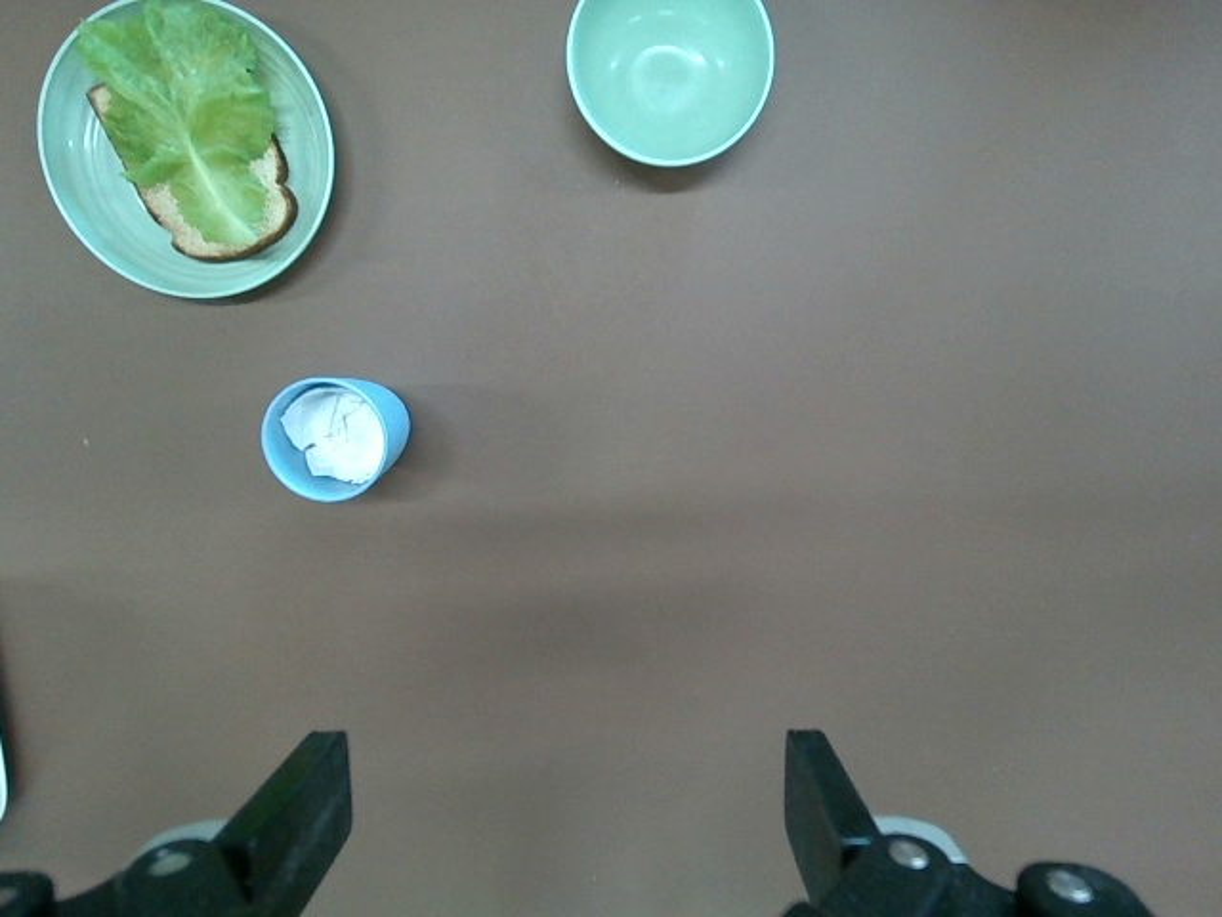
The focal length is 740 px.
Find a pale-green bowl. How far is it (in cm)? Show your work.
Pixel: (671, 75)
Edges: (569, 84), (770, 84)
Apparent span = 770 - 569 = 201 px
Actual span ≈ 13.4 cm
Depth = focal length × actual span / apparent span = 740 × 13.4 / 201 = 49.3 cm
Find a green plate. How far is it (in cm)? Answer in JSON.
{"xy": [92, 197], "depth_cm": 52.3}
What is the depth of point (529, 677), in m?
0.61
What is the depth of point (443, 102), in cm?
52.9
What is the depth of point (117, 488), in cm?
57.2
